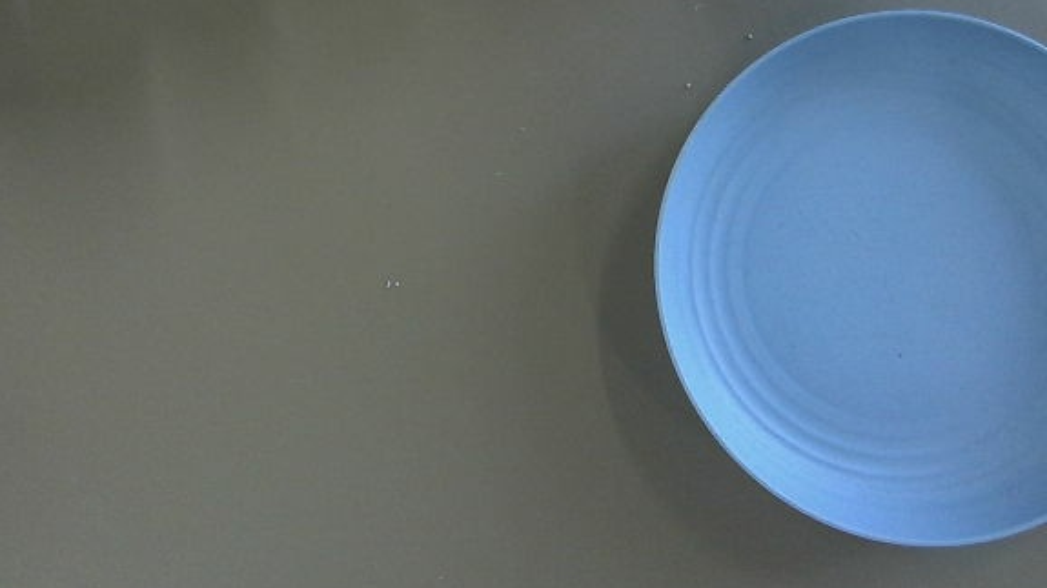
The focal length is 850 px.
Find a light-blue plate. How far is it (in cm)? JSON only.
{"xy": [851, 253], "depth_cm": 38.7}
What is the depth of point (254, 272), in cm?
39.0
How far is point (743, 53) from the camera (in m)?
0.40
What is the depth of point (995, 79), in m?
0.39
